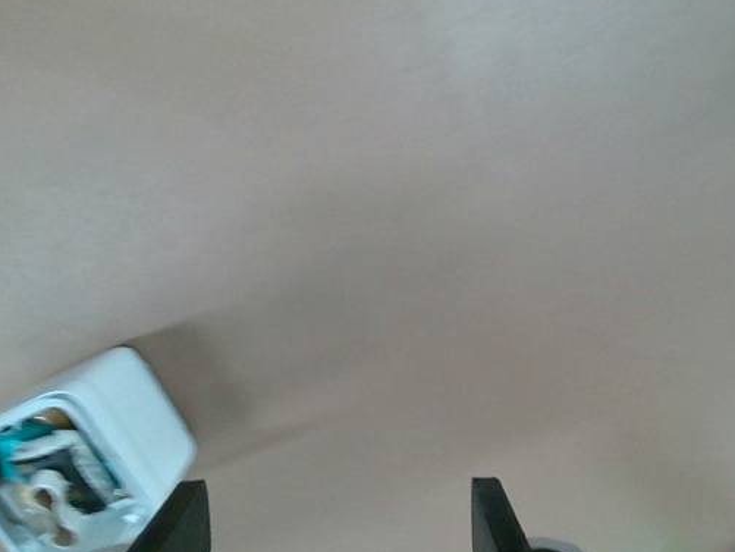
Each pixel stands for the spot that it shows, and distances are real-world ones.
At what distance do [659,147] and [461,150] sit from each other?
0.170 metres

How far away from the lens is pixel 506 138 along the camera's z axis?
0.494 m

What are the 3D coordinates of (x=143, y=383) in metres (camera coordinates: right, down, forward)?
(-0.219, 0.106, 0.554)

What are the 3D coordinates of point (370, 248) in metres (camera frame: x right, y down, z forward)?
(0.003, -0.025, 0.533)

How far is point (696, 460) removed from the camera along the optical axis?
1.852ft

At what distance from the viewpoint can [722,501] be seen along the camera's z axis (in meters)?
0.576

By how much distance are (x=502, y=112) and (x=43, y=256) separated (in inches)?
17.80

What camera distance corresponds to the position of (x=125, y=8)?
1.596ft

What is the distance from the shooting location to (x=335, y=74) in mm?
490

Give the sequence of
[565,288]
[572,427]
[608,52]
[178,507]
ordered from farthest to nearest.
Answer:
[572,427], [565,288], [608,52], [178,507]

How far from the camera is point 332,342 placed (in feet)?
1.845

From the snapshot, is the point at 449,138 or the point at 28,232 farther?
the point at 28,232

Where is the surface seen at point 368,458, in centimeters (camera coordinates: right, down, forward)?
(0.2, 19.4, 59.6)

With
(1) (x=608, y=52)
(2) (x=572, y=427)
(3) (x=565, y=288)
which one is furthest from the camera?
(2) (x=572, y=427)

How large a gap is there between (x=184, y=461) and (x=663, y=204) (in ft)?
1.684

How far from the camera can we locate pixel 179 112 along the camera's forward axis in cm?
50.8

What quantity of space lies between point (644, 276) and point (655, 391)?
0.393 ft

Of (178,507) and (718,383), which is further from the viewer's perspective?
(718,383)

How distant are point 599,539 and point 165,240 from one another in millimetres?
551

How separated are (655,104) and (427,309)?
264 mm

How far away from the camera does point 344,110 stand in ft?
1.634

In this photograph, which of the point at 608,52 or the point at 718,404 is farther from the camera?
the point at 718,404

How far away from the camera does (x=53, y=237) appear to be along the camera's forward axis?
54.7cm
